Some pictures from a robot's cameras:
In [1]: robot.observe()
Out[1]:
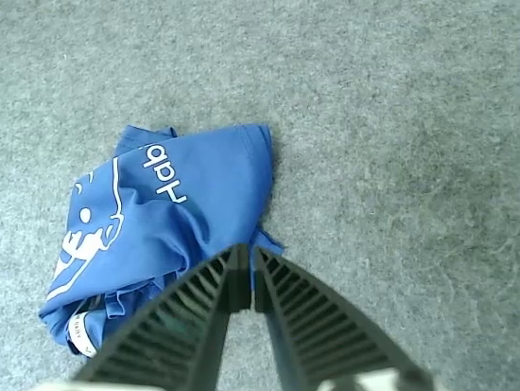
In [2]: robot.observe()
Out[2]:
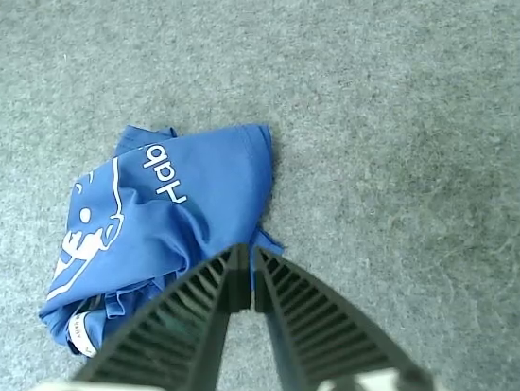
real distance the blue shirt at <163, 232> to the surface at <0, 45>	318 mm
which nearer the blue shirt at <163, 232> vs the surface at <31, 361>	the blue shirt at <163, 232>
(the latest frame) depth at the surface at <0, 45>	459 mm
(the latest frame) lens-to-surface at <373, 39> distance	352 mm
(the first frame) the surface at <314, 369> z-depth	85 mm
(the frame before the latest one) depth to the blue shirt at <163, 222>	308 mm
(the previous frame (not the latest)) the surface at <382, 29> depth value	352 mm
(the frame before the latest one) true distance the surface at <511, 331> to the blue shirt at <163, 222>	245 mm
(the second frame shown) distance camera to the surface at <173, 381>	82 mm
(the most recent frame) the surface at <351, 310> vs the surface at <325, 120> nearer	the surface at <351, 310>
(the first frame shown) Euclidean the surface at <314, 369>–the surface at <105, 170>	289 mm
